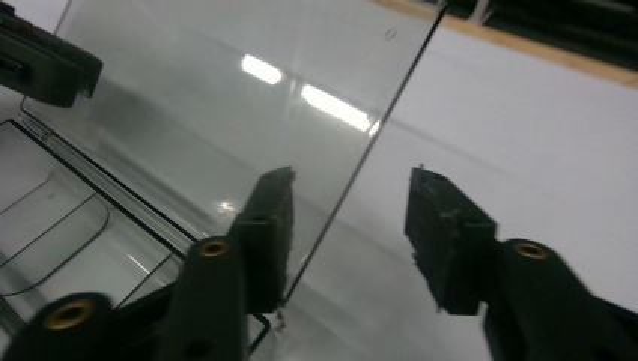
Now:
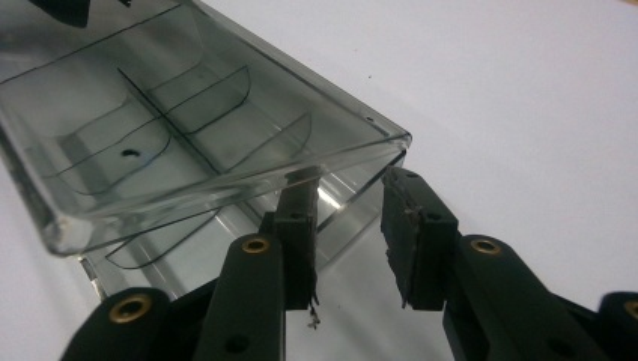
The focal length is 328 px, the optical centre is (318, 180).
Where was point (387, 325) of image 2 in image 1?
out of view
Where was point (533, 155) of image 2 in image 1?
hidden
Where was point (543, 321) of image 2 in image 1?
on the gripper
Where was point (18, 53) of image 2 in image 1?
out of view
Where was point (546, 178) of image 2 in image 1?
hidden
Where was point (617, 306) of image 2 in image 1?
on the gripper
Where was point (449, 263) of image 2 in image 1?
on the gripper
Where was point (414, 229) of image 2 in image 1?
on the gripper
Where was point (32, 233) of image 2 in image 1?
out of view
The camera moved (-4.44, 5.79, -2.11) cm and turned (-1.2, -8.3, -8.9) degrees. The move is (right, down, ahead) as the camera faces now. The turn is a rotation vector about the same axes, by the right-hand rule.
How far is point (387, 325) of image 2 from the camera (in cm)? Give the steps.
Match in image 1: out of view, so can't triangulate
Estimated depth: about 14.1 cm
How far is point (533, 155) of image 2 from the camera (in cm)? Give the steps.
Match in image 1: hidden, so can't triangulate
Estimated depth: about 19.1 cm
